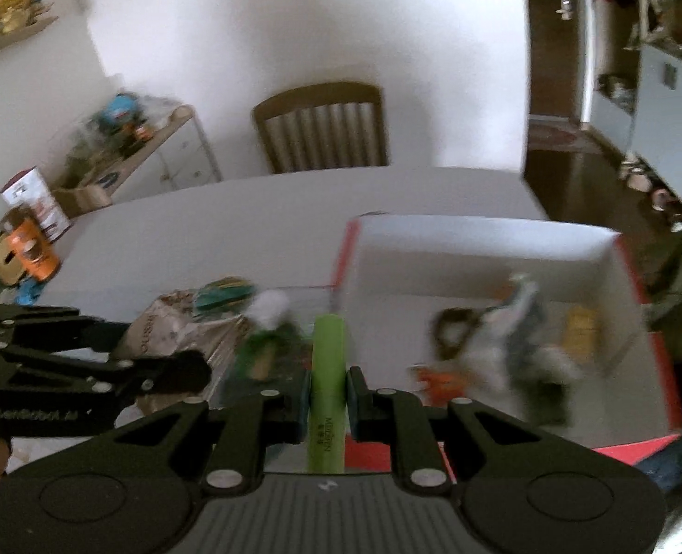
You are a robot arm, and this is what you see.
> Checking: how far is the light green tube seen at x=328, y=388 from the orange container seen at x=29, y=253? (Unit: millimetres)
Around 802 mm.
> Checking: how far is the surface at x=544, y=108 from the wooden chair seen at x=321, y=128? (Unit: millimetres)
Around 2331 mm.
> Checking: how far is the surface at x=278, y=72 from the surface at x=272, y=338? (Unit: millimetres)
Around 1090 mm.
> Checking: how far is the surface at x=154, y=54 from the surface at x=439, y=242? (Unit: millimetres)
Around 1348 mm.
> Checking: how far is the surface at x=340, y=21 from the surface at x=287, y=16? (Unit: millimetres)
Around 178 mm.
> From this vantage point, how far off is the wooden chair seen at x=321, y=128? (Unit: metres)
Maybe 1.15 m.
